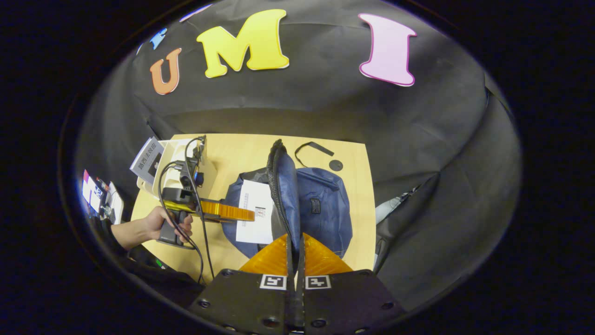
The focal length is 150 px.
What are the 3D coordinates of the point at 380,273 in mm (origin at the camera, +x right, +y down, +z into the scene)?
(581, 814, 686)

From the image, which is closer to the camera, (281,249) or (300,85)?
(281,249)

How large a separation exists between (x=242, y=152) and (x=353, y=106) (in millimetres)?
503

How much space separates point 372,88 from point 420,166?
492mm

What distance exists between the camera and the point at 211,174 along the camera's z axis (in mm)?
527

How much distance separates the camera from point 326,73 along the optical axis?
0.357 m

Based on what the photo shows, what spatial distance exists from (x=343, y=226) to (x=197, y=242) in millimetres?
510

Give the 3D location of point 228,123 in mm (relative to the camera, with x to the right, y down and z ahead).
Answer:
(-346, -265, 646)

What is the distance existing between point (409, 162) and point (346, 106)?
17.01 inches

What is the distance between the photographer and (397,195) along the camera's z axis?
0.820 m

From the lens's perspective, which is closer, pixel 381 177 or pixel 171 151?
pixel 171 151

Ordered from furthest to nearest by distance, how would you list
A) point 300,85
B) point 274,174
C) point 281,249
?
point 300,85, point 274,174, point 281,249

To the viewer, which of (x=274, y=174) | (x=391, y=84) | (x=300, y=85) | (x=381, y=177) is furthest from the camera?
(x=381, y=177)

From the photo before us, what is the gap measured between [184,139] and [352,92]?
0.601 meters

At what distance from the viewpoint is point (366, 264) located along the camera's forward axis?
34.3 cm

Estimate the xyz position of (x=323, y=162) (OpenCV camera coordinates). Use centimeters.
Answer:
(10.2, -4.2, 58.7)

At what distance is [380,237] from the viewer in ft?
3.145

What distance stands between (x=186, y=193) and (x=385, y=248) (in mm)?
1194

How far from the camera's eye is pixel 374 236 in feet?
1.307

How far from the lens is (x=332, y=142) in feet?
2.144

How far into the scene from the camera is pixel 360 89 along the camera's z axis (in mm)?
375

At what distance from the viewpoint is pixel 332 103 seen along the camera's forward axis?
1.503 feet

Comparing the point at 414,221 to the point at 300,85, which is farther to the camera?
the point at 414,221
